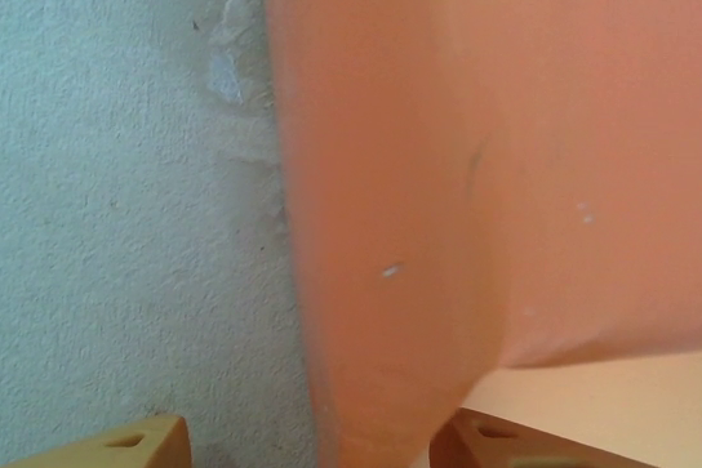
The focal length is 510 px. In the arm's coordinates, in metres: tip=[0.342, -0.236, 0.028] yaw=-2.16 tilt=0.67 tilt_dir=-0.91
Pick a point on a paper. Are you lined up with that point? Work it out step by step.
Paper: at (411, 201)
Spot straight below the gripper: (293, 423)
Offset right in the picture ≈ 0.024 m
Offset up in the picture ≈ 0.047 m
Picture right, in the arm's axes = (cos(yaw), sin(yaw)) = (cos(-2.16), sin(-2.16)) = (-0.556, -0.831)
Picture up, in the arm's axes = (-sin(yaw), cos(yaw)) = (0.831, -0.556)
Move = offset right · picture right + offset up · picture up = 0.024 · (-0.556, -0.831) + 0.047 · (0.831, -0.556) = (0.026, -0.046) m
Goal = tip + move = (0.342, -0.236) + (0.026, -0.046) = (0.368, -0.282) m
Distance to move = √(0.026² + (-0.046)²) = 0.053 m
Lined up (within 0.02 m)? 0.053 ≥ 0.02, so no
